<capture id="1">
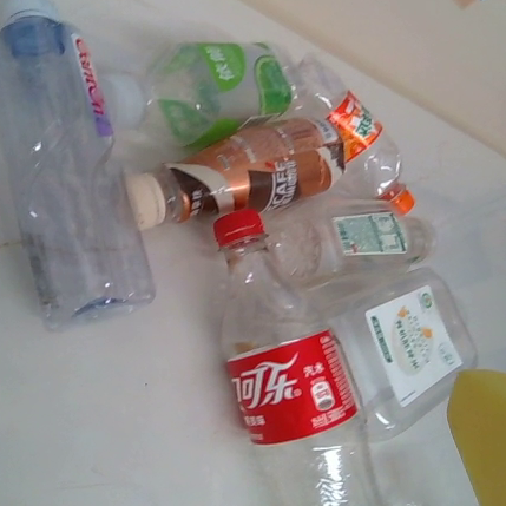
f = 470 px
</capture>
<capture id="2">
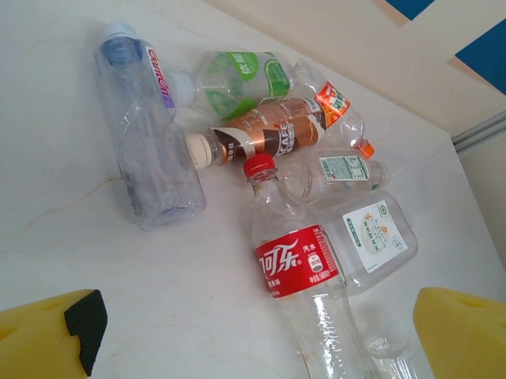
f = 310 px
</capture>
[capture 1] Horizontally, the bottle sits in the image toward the left.
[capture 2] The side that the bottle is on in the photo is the left.
